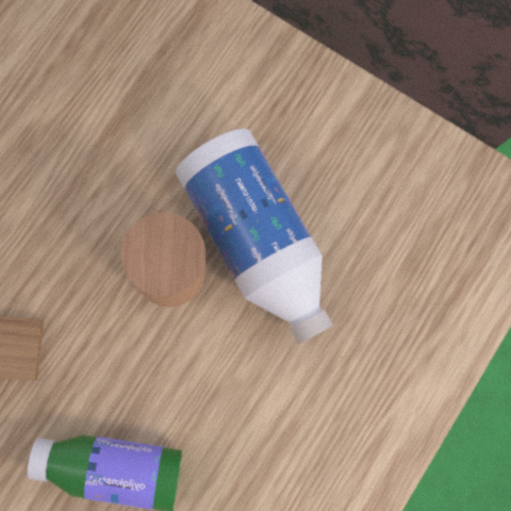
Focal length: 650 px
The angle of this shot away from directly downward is 11 deg.
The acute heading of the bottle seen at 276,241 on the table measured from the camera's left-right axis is 61 deg.
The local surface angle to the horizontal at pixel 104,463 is 20 deg.
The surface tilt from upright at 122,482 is 81 deg.
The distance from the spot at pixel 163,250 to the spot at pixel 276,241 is 8 cm.
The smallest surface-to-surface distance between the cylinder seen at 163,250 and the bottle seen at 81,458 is 11 cm.
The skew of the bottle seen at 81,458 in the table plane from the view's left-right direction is 8 deg.
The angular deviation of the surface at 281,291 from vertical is 51 deg.
